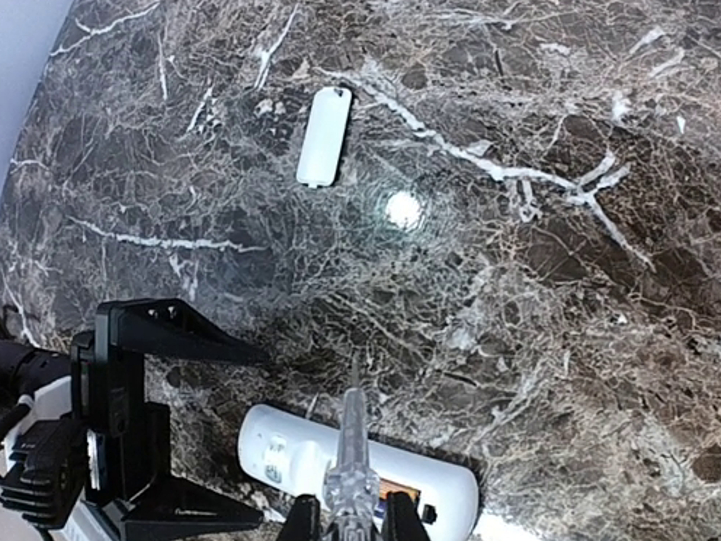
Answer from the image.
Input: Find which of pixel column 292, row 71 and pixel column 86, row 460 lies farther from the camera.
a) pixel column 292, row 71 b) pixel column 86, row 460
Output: a) pixel column 292, row 71
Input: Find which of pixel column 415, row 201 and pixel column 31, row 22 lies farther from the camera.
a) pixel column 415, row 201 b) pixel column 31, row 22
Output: b) pixel column 31, row 22
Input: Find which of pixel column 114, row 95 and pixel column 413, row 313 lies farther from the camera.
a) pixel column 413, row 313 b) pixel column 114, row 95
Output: b) pixel column 114, row 95
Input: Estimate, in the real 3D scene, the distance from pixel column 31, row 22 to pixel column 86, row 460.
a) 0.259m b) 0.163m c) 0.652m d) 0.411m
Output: c) 0.652m
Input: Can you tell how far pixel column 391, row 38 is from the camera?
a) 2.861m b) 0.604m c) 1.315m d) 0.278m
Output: d) 0.278m
